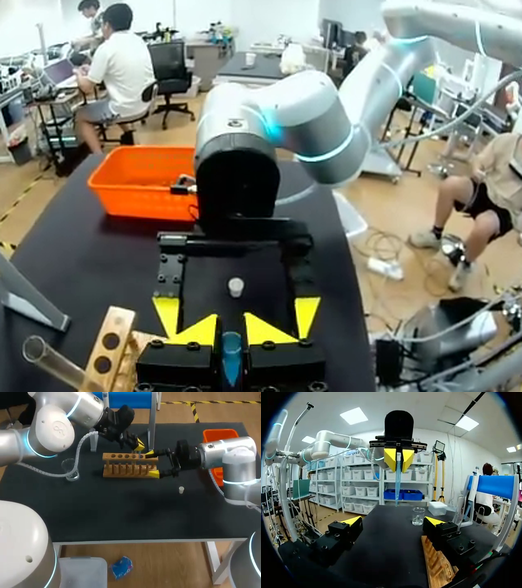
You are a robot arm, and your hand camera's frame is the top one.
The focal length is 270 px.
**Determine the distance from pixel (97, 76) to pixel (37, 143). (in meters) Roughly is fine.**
Estimated: 1.5 meters.

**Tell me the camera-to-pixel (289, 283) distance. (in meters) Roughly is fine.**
Somewhere near 0.2 meters.

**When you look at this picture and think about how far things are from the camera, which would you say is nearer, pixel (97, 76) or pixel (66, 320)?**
That's pixel (66, 320).

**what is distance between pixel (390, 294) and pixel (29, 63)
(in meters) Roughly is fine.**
roughly 3.4 meters

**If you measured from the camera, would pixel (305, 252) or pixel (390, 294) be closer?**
Going with pixel (305, 252).

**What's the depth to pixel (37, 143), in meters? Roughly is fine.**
Roughly 2.1 meters.

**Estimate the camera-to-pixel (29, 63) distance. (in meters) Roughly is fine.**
It's 1.5 meters away.

